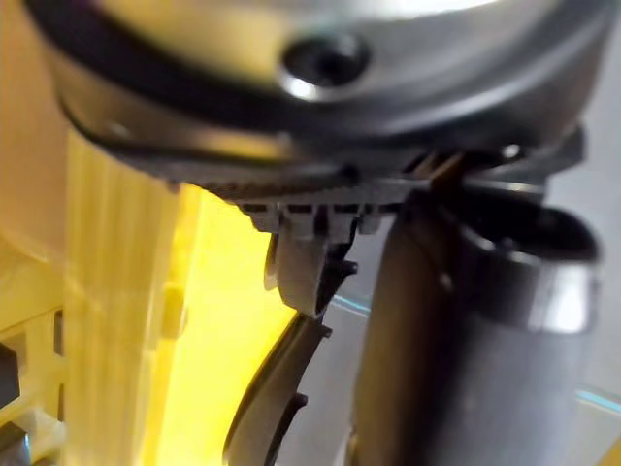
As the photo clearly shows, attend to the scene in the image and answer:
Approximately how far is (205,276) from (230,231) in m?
0.028

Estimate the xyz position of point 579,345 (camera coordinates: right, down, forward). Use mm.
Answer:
(42, 16, 48)

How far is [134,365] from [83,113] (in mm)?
118

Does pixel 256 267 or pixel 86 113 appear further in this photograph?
pixel 256 267

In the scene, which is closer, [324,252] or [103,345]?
[103,345]

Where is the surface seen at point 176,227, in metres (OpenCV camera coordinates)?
(-0.055, -0.008, 0.109)

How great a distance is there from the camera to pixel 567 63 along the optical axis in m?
0.042

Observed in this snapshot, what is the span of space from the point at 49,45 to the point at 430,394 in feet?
0.284

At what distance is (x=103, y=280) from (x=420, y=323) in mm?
123

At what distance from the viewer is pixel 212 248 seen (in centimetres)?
14.4

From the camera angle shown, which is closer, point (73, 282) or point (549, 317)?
point (549, 317)

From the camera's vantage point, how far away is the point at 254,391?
11.86 inches

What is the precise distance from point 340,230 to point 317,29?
7.8 cm

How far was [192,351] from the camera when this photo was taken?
0.523 feet

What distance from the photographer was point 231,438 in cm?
29.9

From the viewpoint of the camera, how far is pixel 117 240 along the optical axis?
4.24 inches

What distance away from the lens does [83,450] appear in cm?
16.0

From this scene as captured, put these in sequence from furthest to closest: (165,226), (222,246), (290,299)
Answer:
(290,299) > (222,246) > (165,226)

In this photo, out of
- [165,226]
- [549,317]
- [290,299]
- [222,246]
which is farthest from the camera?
[290,299]

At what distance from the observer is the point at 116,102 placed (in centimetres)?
5.0

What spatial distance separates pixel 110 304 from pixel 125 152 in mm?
89

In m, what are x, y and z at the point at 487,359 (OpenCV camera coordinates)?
(0.027, 0.018, 0.047)

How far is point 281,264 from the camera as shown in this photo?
210mm
